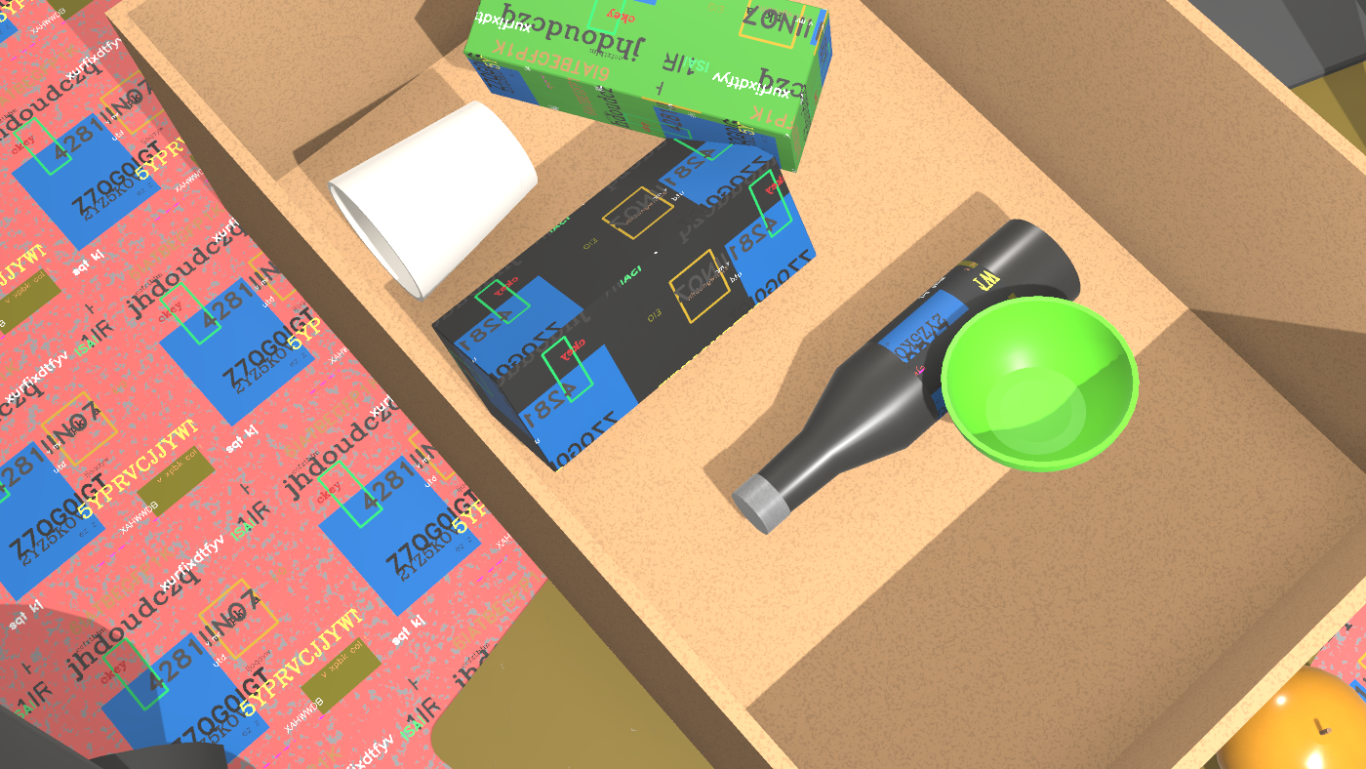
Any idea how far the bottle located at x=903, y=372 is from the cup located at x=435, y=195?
approx. 11.0 in
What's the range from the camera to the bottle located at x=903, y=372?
approx. 35.5 in
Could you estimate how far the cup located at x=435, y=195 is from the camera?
approx. 36.2 in
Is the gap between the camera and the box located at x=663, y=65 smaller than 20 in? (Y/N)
N
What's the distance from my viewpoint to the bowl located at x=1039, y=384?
approx. 36.0 in
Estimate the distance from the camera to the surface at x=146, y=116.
approx. 40.5 in
